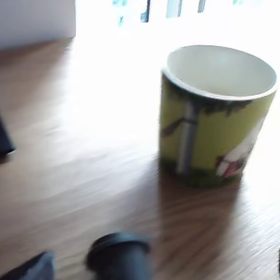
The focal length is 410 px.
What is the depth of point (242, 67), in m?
0.32
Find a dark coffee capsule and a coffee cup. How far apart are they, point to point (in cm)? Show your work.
Dark coffee capsule: pixel (124, 276), depth ≈ 21.4 cm
Coffee cup: pixel (217, 114), depth ≈ 26.1 cm
Difference across the image ≈ 10.7 cm
Depth difference = 26.1 - 21.4 = 4.7 cm
Straight-line distance = √(difference across the image² + depth difference²) = √(10.7² + 4.7²) = 11.7 cm
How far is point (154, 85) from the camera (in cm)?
42.2
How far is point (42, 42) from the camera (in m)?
0.48
